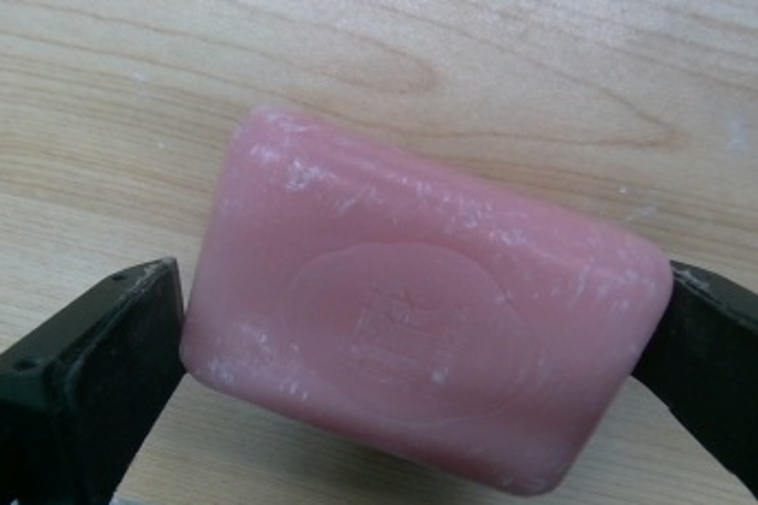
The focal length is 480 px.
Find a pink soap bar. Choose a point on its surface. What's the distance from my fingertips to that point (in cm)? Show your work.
Where the fingertips would meet: at (416, 289), depth ≈ 11.2 cm
Pink soap bar: at (427, 311), depth ≈ 7.0 cm
Ahead = object depth - fingertip depth = 7.0 - 11.2 = -4.2 cm
Right of the fingertips ≈ -0.2 cm
Down from the fingertips ≈ 0.1 cm
Straight-line distance = √(ahead² + right² + down²) = √((-4.2)² + (-0.2)² + 0.1²) = 4.2 cm
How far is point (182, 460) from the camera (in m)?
0.127
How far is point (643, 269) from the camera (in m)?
0.068
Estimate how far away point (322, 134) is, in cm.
6.8
